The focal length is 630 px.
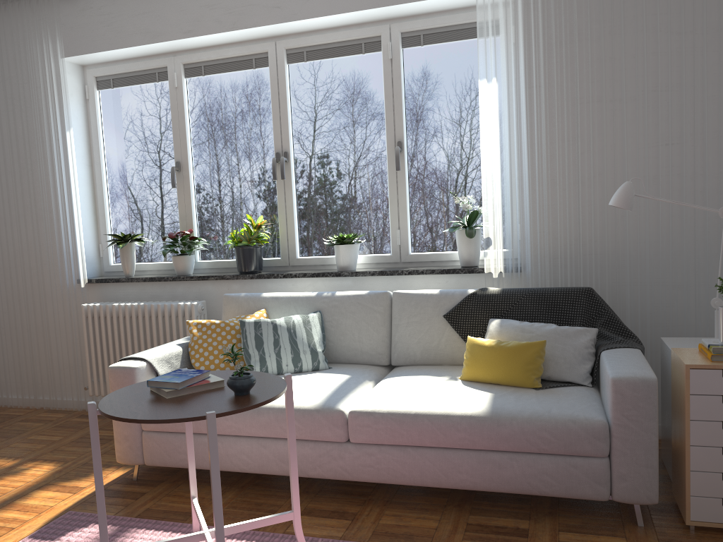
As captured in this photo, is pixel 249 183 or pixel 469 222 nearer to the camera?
pixel 469 222

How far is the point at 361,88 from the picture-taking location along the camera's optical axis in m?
3.93

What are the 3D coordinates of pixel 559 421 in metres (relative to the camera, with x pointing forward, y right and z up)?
(2.42, 0.76, -0.54)

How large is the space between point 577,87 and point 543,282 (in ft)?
3.40

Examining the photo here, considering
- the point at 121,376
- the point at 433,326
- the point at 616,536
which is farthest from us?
the point at 433,326

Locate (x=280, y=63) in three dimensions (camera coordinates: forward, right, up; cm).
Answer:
(403, -52, 140)

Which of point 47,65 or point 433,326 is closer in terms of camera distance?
point 433,326

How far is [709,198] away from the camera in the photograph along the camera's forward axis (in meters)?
3.14

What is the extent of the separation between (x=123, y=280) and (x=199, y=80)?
57.4 inches

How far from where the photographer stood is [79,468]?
3.32 metres

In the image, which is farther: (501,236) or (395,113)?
(395,113)

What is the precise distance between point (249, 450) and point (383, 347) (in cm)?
93

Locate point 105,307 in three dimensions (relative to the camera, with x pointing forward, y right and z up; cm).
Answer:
(413, -169, -17)

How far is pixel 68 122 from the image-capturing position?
4.20 m

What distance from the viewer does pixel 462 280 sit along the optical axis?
3608 millimetres

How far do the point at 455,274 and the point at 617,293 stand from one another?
87 centimetres

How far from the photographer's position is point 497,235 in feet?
11.3

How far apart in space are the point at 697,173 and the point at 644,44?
27.4 inches

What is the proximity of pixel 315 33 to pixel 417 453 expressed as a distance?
271 cm

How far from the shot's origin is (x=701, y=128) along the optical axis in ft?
10.1

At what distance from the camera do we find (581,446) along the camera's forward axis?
2.39m

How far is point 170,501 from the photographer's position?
2.86 meters

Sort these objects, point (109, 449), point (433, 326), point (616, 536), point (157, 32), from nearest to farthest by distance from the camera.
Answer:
1. point (616, 536)
2. point (433, 326)
3. point (109, 449)
4. point (157, 32)
